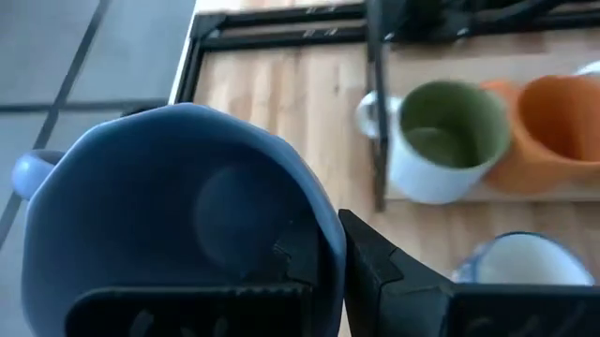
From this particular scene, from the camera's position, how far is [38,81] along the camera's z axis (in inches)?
76.26

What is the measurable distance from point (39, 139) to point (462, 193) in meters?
2.196

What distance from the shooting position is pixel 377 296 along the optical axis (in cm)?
6.1

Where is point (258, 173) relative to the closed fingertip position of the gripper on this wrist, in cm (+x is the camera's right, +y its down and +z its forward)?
(-2.8, -1.8, 1.5)

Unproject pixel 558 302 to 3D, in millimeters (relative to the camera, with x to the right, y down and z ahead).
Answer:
(31, 16, 36)

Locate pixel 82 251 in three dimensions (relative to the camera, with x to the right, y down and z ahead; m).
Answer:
(-0.068, 0.025, 0.093)

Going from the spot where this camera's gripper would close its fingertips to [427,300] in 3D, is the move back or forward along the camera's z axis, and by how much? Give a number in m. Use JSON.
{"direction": "back", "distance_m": 0.067}

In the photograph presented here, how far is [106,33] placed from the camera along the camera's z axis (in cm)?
205.4

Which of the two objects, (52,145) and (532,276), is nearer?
(532,276)

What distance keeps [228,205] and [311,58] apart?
0.417m

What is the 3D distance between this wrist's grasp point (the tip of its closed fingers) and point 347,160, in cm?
30.9

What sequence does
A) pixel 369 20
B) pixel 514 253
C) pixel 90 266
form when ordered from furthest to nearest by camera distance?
pixel 369 20 > pixel 514 253 > pixel 90 266

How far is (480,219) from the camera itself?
1.178ft

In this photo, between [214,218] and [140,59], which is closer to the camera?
[214,218]

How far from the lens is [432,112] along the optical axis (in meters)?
0.307

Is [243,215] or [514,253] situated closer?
[243,215]

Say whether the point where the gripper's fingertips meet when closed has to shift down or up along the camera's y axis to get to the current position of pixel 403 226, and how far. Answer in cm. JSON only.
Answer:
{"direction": "down", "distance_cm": 4.8}

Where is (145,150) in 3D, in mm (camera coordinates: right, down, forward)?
(-49, -7, 94)

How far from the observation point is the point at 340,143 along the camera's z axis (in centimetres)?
42.4

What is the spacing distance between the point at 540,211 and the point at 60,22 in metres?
2.946

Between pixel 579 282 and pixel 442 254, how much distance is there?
0.128 meters

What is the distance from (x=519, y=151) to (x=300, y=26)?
39.5 cm

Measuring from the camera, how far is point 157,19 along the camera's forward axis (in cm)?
204.8

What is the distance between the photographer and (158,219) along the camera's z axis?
0.120m

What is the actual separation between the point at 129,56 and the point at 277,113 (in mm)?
1920

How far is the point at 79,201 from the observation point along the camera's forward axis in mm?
89

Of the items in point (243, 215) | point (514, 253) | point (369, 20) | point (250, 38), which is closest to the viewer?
point (243, 215)
